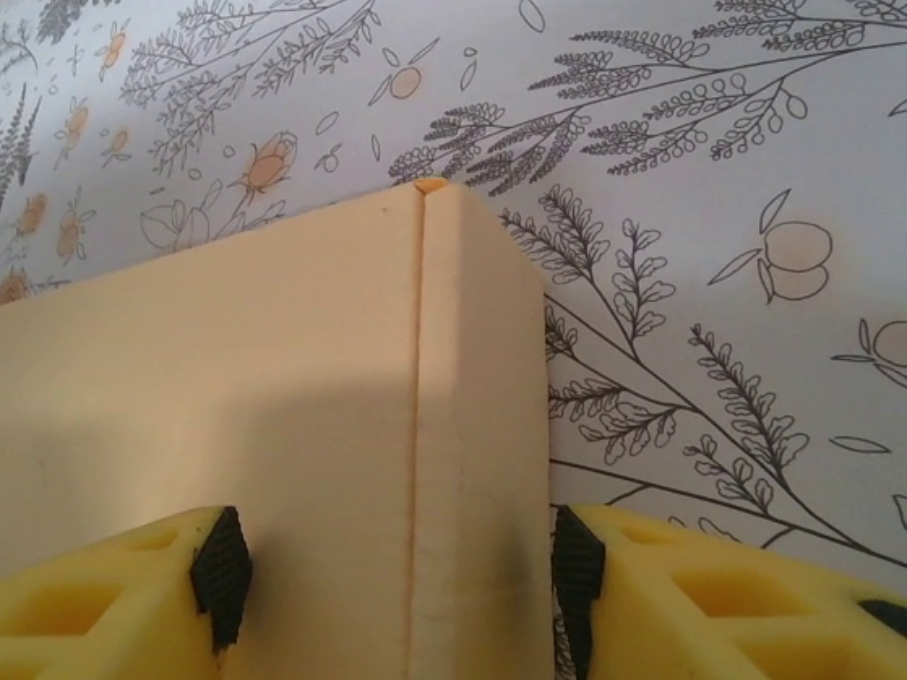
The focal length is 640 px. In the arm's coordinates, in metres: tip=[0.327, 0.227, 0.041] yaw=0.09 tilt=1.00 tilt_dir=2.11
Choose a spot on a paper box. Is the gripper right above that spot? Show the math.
Paper box: at (328, 372)
Where the gripper would land: (400, 536)
Gap right in the picture ≈ -0.005 m
Gap up in the picture ≈ 0.024 m
Picture right, in the arm's axes = (cos(yaw), sin(yaw)) = (cos(0.09), sin(0.09)) = (0.996, 0.090)
Picture up, in the arm's axes = (-sin(yaw), cos(yaw)) = (-0.090, 0.996)
Move = gap right * picture right + gap up * picture up = -0.005 * (0.996, 0.090) + 0.024 * (-0.090, 0.996) = (-0.007, 0.023) m
New position = tip + move = (0.327, 0.227) + (-0.007, 0.023) = (0.320, 0.250) m
Length of the move = sqrt((-0.007)^2 + 0.023^2) = 0.024 m
Lined up (within 0.02 m)? 0.024 >= 0.02, so no
